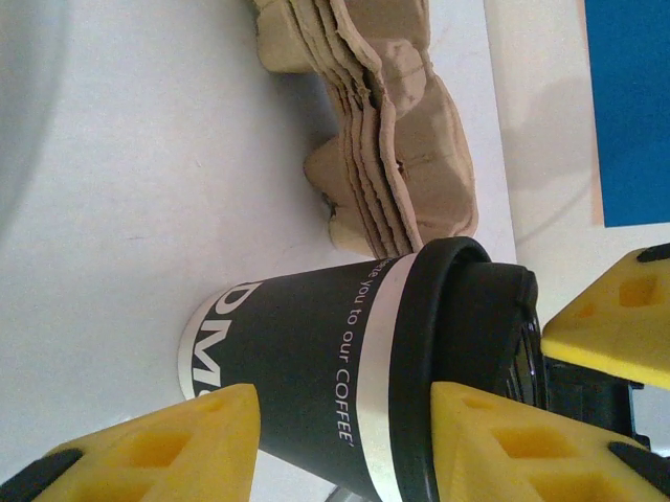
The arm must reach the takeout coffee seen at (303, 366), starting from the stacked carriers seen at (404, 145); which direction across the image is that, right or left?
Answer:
left
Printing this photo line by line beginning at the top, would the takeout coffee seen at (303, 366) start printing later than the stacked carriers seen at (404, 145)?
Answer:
yes
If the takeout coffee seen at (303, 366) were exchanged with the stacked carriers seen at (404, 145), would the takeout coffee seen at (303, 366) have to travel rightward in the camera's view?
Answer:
yes
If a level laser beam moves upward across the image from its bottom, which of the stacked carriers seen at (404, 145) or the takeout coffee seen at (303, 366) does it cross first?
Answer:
the takeout coffee
